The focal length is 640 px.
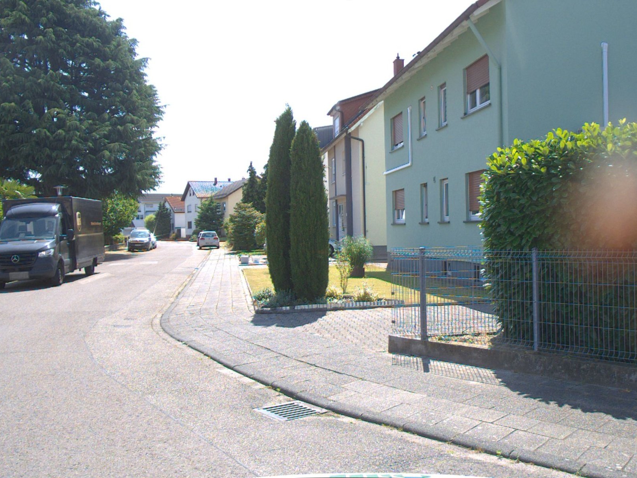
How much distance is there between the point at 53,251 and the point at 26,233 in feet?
8.80

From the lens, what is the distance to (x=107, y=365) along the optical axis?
8.18 m

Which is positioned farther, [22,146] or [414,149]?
[22,146]

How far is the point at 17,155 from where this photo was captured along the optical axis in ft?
131

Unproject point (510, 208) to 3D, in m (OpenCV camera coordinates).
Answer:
(2.20, -0.34, 7.29)

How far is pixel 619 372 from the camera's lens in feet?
19.7

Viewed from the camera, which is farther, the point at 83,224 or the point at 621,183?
the point at 83,224

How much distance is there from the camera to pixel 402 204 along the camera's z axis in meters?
24.6

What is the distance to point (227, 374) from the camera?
7730 millimetres

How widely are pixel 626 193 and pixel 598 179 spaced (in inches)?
14.5

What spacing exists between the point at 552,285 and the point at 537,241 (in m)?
0.50

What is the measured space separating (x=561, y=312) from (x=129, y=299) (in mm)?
12341

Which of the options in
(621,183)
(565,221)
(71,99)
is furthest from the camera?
(71,99)

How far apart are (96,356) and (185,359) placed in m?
1.27

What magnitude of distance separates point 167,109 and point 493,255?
4292cm

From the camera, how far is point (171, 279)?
23116mm

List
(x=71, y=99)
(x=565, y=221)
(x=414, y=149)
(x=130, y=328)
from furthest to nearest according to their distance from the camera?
(x=71, y=99)
(x=414, y=149)
(x=130, y=328)
(x=565, y=221)

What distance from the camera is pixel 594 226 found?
256 inches

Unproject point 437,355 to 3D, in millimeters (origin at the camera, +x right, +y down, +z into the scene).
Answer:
(1416, 1329, 7620)

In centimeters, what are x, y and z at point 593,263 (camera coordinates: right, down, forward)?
(278, 23, 639)

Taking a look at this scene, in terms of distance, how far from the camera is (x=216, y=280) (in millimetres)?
21545

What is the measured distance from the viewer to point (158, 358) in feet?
28.5

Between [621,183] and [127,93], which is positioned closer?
[621,183]
